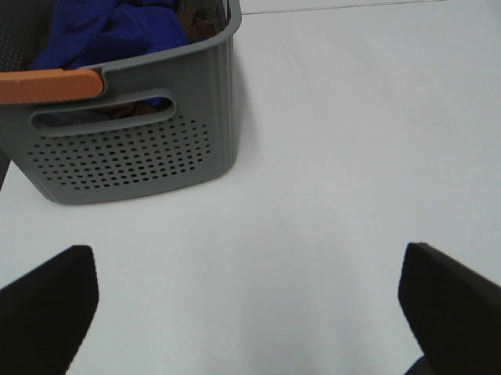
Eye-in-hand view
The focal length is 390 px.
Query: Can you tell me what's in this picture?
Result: A grey basket with holes in its sides and an orange handle sits at the upper left of a mostly bare white surface, with blue fabric inside it and dark gripper parts at the lower edges.
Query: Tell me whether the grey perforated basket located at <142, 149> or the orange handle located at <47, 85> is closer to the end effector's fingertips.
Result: the orange handle
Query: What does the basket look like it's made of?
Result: It looks like it's made of moulded plastic.
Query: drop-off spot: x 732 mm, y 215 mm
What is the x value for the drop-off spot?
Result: The x value for the drop-off spot is 732 mm.
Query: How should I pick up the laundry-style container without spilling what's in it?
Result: Hold it by the handles on opposite sides and keep it level as you lift.
